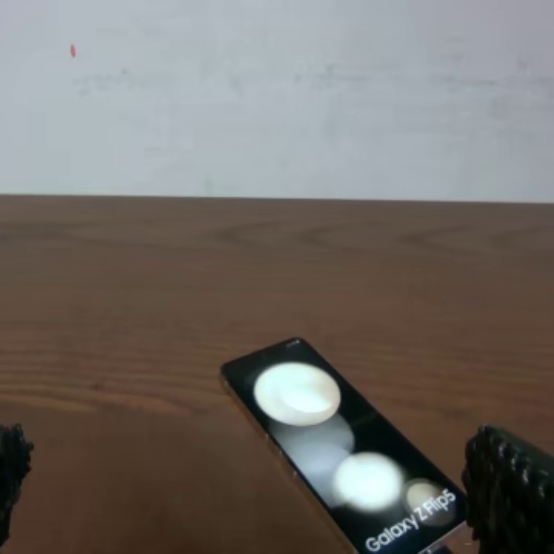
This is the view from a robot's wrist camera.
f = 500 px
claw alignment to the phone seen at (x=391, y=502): right by 75 mm; down by 145 mm
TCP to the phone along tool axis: 109 mm
